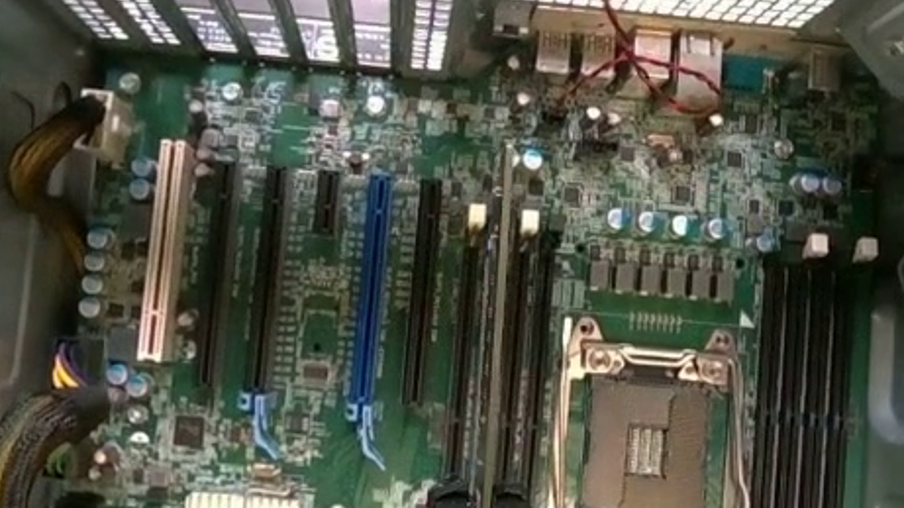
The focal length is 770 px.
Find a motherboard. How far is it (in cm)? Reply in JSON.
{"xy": [367, 287], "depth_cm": 30.1}
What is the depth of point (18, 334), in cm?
27.6
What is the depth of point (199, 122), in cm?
31.1
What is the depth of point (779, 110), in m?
0.322
